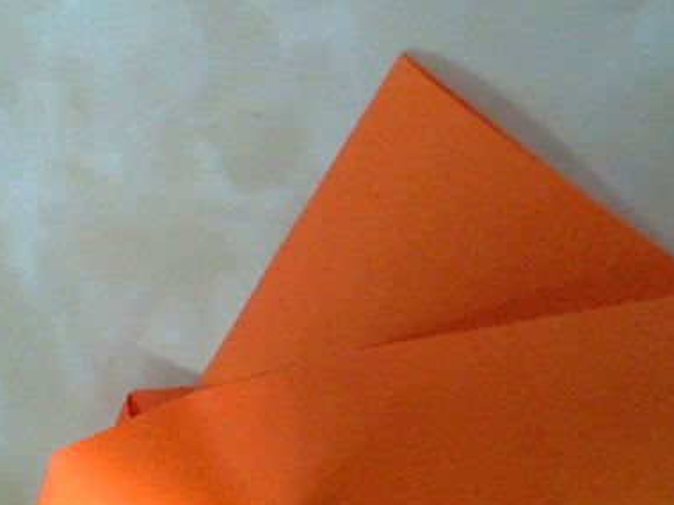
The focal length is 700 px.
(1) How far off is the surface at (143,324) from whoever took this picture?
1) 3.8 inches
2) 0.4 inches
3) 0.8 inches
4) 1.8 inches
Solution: 1)
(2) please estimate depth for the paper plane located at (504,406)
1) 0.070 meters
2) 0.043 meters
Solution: 1)
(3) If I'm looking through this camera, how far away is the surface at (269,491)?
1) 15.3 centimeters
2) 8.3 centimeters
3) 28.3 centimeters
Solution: 2)
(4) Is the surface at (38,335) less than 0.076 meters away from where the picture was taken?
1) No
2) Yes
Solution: 1)
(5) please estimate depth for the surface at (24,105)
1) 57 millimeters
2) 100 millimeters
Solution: 2)
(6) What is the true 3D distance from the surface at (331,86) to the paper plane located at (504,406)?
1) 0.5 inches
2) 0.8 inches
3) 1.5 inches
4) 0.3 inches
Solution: 3)
